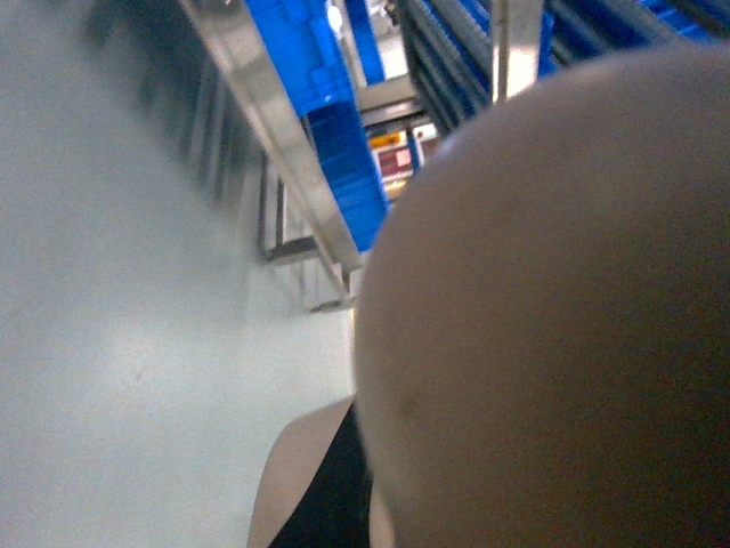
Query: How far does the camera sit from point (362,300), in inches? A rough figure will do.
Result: It's roughly 3 in from the lens.
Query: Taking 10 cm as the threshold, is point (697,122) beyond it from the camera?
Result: Nope
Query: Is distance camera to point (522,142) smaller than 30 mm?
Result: Nope
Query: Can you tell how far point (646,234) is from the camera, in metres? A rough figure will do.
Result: Roughly 0.06 m from the viewpoint.
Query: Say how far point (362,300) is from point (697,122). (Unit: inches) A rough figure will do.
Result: About 2 in.
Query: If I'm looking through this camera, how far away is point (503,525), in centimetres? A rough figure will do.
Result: 6 cm.
